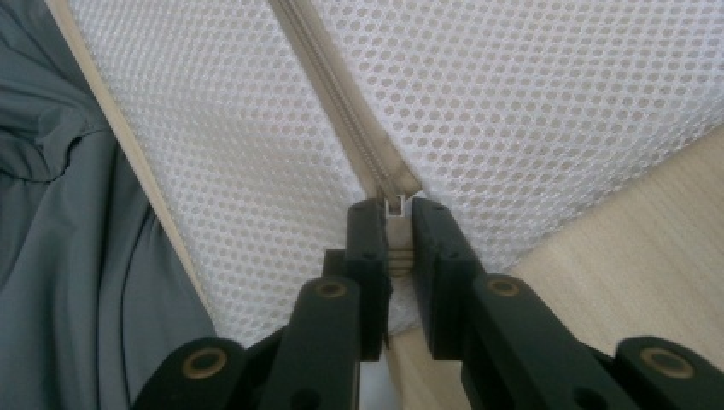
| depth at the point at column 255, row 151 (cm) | 12.8 |
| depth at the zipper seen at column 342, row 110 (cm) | 12.1 |
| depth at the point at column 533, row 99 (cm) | 13.5 |
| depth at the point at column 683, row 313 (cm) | 12.1 |
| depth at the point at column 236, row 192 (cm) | 13.1 |
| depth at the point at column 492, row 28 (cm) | 13.3 |
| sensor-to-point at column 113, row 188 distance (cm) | 21.4 |
